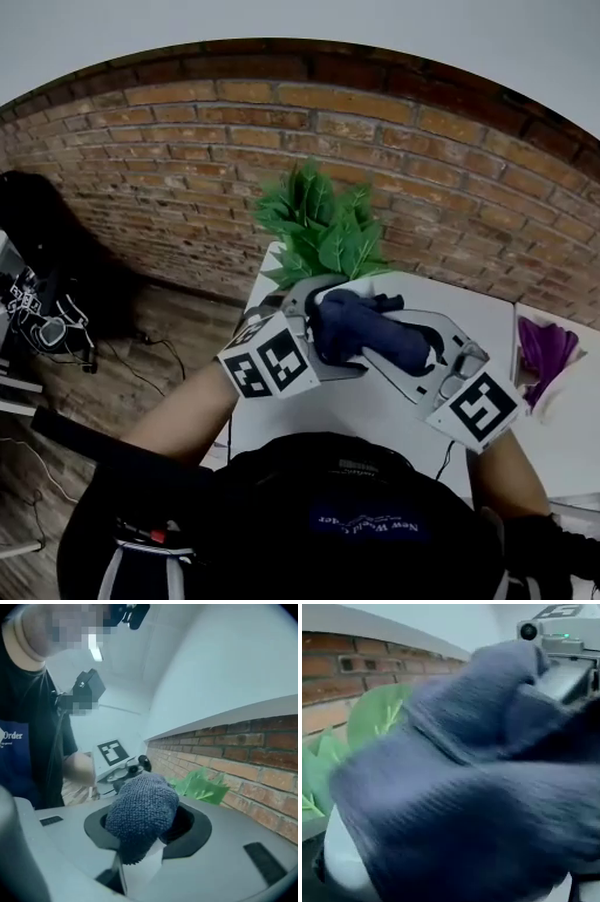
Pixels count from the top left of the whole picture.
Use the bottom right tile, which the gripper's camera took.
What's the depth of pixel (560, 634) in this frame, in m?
Looks like 0.110 m.
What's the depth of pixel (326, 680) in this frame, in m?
Looks like 0.301 m.
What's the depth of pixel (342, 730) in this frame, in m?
Looks like 0.344 m.
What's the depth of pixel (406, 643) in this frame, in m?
Looks like 0.463 m.
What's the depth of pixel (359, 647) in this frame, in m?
Looks like 0.367 m.
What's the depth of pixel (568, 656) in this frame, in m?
Looks like 0.110 m.
